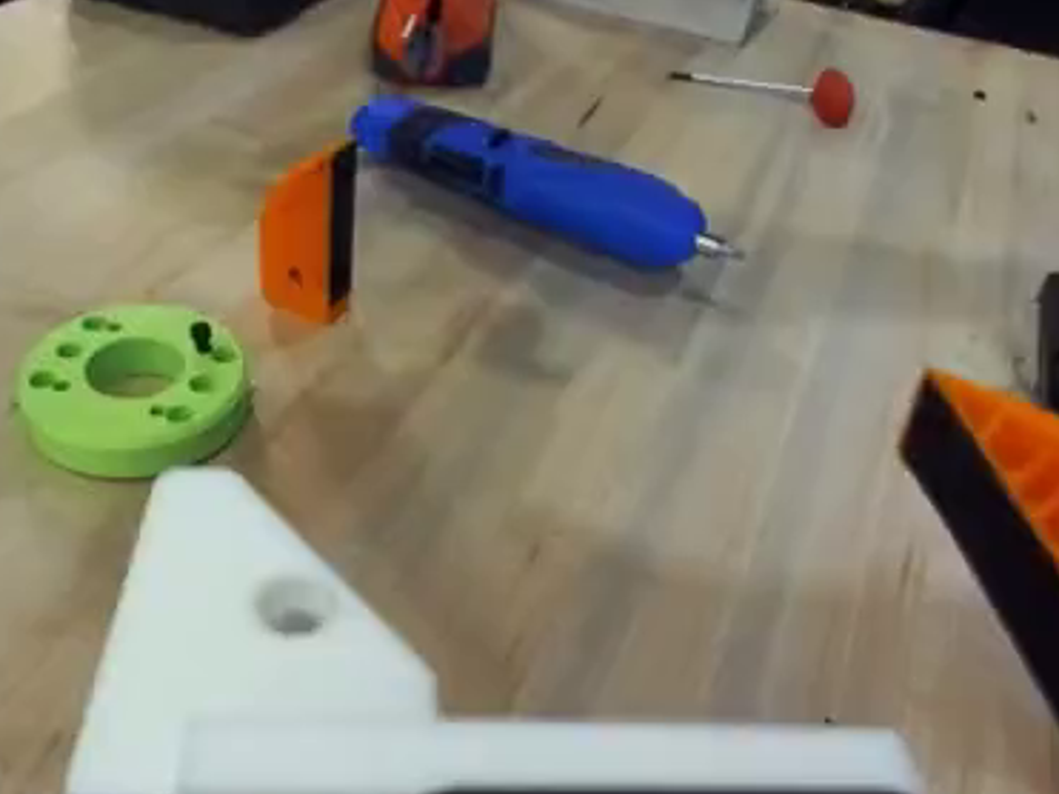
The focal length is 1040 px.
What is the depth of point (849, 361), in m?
0.49
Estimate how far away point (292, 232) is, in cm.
45.6
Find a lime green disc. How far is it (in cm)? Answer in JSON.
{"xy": [135, 389], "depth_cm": 42.6}
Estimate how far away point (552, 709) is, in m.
0.33
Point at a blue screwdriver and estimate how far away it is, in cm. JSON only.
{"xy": [572, 192], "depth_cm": 52.3}
